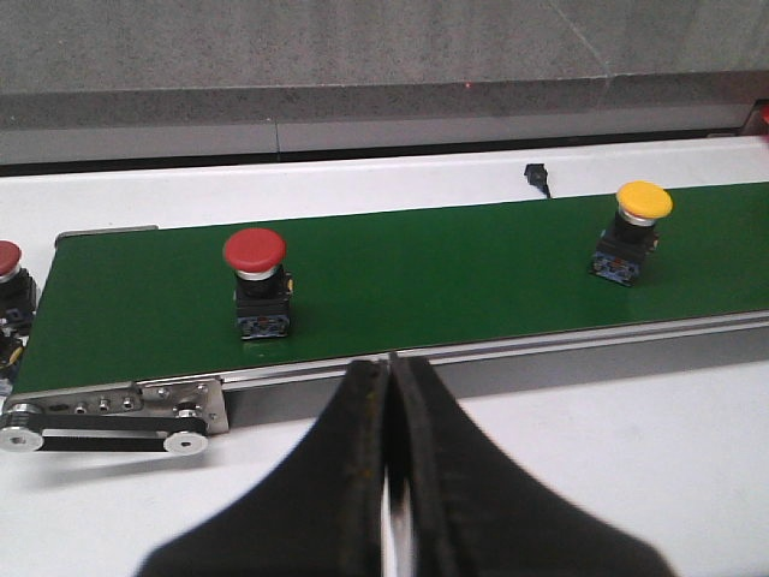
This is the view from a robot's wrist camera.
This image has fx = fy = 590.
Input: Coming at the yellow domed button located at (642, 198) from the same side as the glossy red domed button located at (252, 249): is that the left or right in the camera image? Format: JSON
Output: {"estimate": "left"}
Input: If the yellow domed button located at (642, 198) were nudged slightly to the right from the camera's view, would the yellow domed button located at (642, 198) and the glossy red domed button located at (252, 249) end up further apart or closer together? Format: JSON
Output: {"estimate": "further apart"}
